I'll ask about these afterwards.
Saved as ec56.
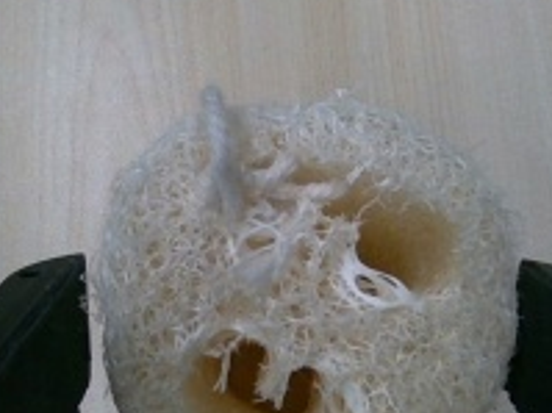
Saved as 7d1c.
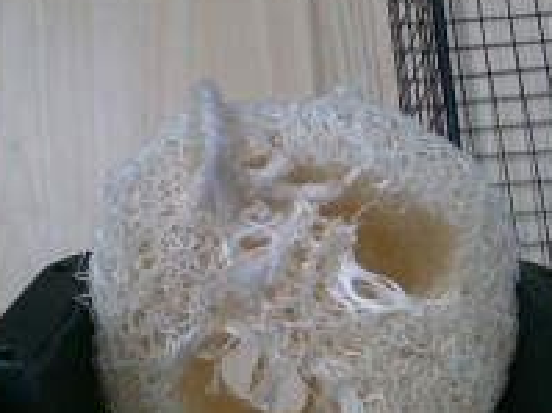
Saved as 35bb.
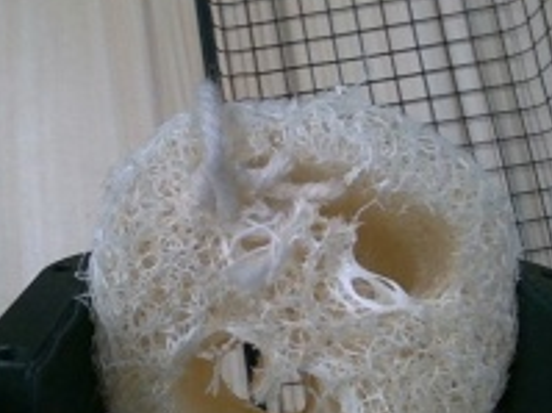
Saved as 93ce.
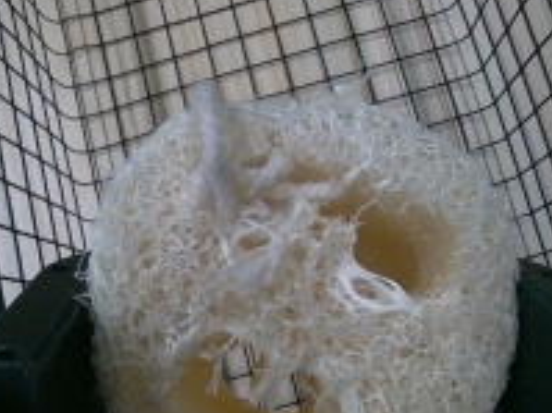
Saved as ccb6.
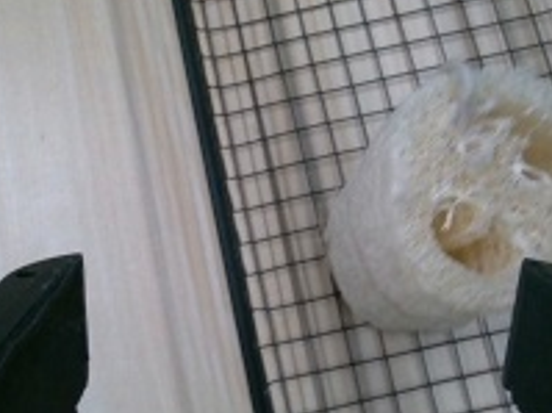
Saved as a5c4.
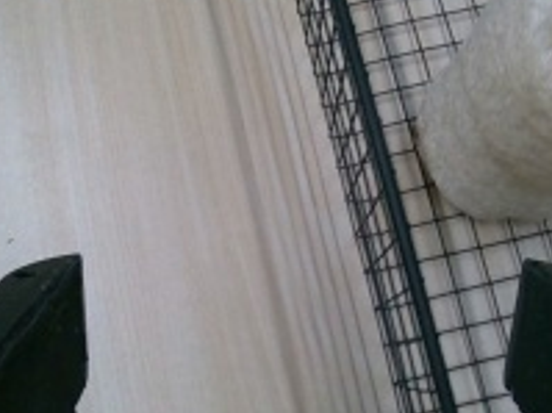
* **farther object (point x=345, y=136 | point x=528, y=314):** Point x=345, y=136
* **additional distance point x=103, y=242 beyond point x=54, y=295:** 14 cm
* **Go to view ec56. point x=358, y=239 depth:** 9 cm
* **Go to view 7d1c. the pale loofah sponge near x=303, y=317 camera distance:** 8 cm
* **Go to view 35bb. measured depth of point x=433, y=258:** 8 cm
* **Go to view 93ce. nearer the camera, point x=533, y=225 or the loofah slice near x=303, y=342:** The loofah slice near x=303, y=342
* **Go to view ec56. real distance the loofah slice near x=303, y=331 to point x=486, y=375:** 3 cm
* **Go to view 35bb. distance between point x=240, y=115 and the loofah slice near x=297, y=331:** 3 cm
